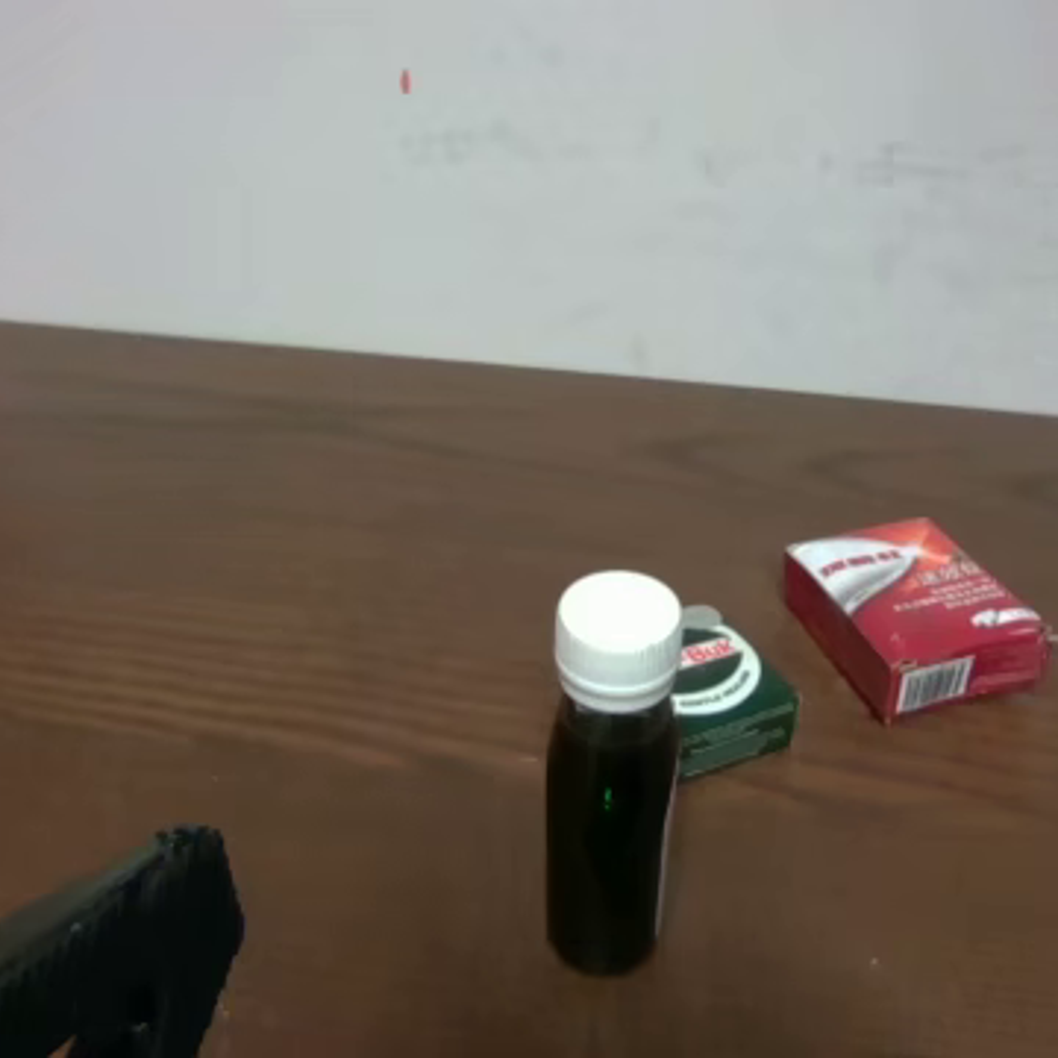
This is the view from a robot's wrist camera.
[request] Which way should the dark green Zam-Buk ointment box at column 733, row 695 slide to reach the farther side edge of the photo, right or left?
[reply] left
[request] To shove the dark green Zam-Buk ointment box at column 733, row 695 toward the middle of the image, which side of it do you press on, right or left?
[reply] right
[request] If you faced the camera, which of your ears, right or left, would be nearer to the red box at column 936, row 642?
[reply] left
